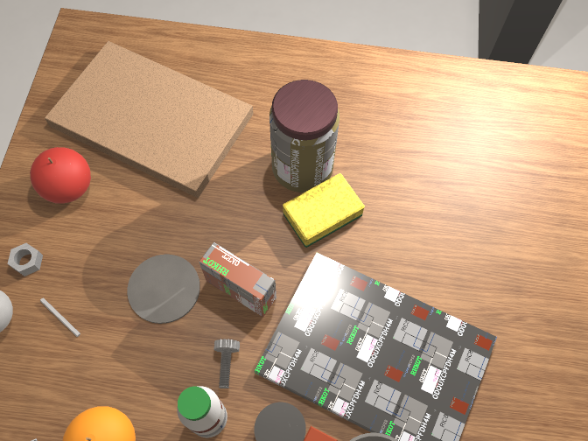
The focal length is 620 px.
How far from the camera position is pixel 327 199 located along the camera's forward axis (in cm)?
77.9

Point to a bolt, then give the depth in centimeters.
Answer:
[226, 359], 70.6 centimeters

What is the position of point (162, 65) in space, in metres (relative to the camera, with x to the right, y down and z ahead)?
(-0.182, -0.215, 0.870)

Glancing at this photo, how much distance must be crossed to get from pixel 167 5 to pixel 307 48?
1.21m

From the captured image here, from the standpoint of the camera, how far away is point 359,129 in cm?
85.4

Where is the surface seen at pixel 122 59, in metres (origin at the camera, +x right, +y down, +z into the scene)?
(-0.238, -0.222, 0.872)

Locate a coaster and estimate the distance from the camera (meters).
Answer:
(164,289), 0.755 meters

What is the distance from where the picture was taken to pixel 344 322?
73.0cm

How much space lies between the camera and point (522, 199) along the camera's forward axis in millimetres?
812

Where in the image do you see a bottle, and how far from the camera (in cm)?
(201, 411), 58.8 cm

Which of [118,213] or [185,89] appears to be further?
[185,89]

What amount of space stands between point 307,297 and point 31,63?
1489 mm

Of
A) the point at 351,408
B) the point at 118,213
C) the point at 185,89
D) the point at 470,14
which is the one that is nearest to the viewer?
the point at 351,408

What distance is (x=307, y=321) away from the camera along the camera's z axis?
28.75 inches

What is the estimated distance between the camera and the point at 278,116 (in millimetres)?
694

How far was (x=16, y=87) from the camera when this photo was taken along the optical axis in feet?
6.03

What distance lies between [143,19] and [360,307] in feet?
1.76

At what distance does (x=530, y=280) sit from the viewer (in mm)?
766

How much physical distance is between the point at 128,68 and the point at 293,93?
0.28m

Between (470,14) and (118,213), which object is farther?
(470,14)
